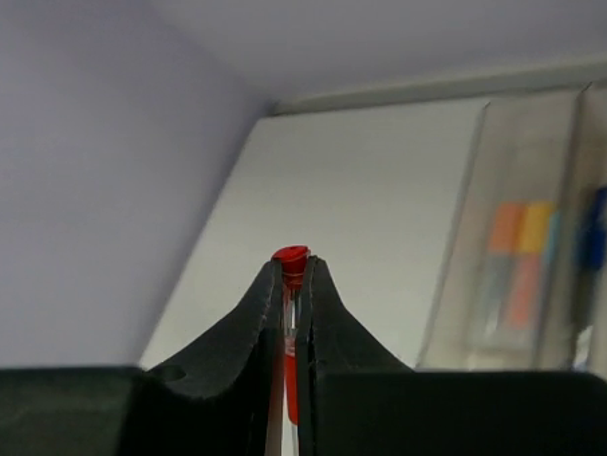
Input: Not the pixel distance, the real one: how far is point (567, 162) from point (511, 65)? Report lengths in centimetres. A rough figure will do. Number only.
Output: 14
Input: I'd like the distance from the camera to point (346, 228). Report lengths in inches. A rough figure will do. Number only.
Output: 22
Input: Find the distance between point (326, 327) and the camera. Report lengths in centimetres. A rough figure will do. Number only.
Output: 10
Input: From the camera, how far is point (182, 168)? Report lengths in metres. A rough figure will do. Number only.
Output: 0.77
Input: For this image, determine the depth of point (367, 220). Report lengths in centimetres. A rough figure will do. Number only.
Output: 55
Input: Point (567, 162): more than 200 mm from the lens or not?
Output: yes
